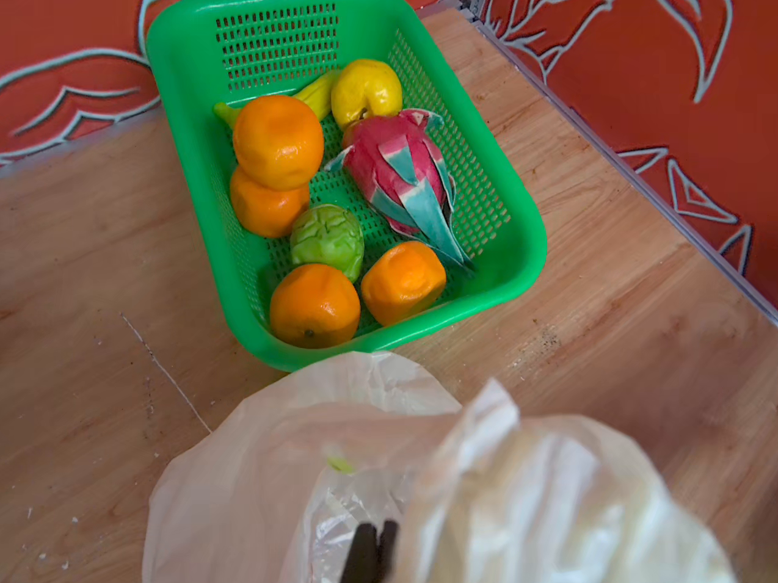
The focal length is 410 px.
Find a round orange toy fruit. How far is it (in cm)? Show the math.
Position in the image: (315, 309)
Opposite edges: (270, 305), (359, 305)
Size in pixels = 359 - 270 = 89 px
Actual size ~ 7.2 cm
Distance from the camera = focal length * actual size / size in pixels = 410 * 7.2 / 89 = 33.2 cm
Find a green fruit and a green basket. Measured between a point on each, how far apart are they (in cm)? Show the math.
Green fruit: pixel (327, 233), depth ~ 34.7 cm
Green basket: pixel (242, 44), depth ~ 43.9 cm
Offset across the image ~ 22.9 cm
Depth offset = 43.9 - 34.7 = 9.2 cm
Distance = sqrt(offset across the image**2 + depth offset**2) = sqrt(22.9**2 + 9.2**2) = 24.7 cm
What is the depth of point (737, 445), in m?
0.398
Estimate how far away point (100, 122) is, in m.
0.461
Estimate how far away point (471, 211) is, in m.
0.399
